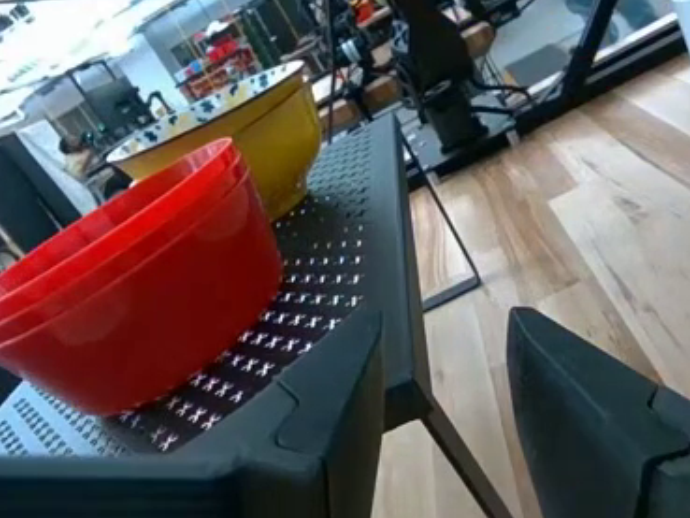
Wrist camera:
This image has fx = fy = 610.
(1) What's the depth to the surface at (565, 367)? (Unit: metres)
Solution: 0.080m.
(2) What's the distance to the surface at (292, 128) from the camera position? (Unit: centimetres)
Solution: 32.9cm.
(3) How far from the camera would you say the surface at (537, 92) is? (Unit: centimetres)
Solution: 71.4cm.
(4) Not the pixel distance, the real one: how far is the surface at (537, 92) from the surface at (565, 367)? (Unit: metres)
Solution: 0.701m.
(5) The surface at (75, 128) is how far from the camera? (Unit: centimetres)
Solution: 406.4cm.
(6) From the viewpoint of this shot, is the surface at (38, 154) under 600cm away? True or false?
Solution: True.
